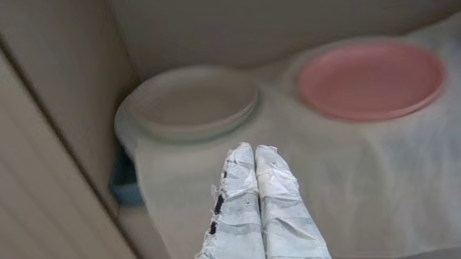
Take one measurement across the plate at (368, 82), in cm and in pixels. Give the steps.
Actual size ≈ 20.3 cm
Edges: (297, 92), (444, 72)
Size in pixels = √((444 − 297)² + (92 − 72)²) = 148 px
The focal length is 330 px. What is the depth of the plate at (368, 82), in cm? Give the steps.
Distance = focal length × actual size / size in pixels = 330 × 20.3 / 148 = 45.3 cm
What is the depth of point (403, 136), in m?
0.428
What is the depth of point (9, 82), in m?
0.298
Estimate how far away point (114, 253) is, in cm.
49.1
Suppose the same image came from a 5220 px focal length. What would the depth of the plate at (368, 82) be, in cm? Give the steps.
Distance = focal length × actual size / size in pixels = 5220 × 20.3 / 148 = 716.0 cm
